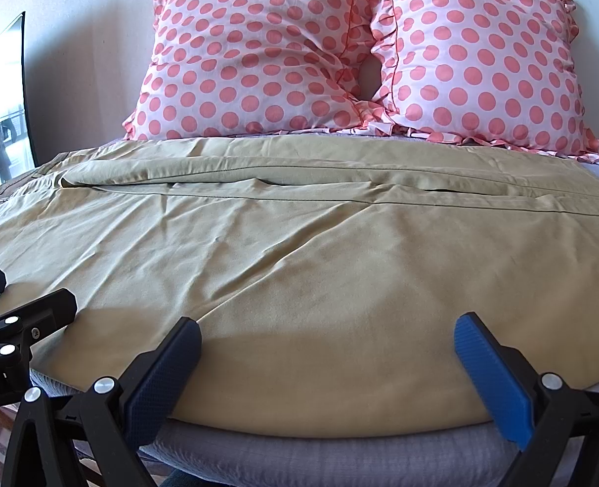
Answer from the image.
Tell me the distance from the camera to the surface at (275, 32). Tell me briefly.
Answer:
Its depth is about 44.1 cm.
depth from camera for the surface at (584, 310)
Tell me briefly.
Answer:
Maybe 10.1 cm.
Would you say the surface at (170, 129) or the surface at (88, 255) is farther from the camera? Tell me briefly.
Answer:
It would be the surface at (170, 129).
